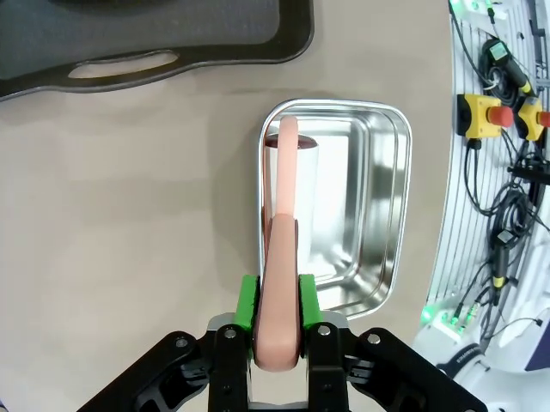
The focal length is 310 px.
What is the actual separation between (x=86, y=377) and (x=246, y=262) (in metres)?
0.227

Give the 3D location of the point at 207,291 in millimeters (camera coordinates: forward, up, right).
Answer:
(278, -74, -61)

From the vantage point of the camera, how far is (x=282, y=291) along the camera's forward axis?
5.17 inches

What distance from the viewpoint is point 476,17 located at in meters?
0.437

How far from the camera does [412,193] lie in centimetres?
31.9

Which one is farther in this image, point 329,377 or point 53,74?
point 53,74

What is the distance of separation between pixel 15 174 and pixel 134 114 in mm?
119

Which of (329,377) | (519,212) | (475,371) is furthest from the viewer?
(519,212)

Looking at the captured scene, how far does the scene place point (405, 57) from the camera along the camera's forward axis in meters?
0.271

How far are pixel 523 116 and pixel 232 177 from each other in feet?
2.205

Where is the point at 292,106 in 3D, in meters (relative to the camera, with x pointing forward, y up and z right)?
(0.195, 0.068, 0.012)

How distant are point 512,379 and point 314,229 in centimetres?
50.5

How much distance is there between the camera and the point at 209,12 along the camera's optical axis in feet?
0.679

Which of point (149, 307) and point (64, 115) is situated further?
point (149, 307)

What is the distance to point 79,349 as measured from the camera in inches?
10.04

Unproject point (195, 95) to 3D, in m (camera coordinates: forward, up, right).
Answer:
(0.228, 0.090, -0.061)

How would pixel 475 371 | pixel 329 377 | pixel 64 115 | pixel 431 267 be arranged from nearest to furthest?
1. pixel 329 377
2. pixel 64 115
3. pixel 431 267
4. pixel 475 371

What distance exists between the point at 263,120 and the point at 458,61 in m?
0.459

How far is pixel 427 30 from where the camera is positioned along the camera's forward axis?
269 mm

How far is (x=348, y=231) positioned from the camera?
0.998ft

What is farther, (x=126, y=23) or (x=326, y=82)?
(x=326, y=82)

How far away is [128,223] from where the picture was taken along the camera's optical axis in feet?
0.786

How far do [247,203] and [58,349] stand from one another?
0.252 m
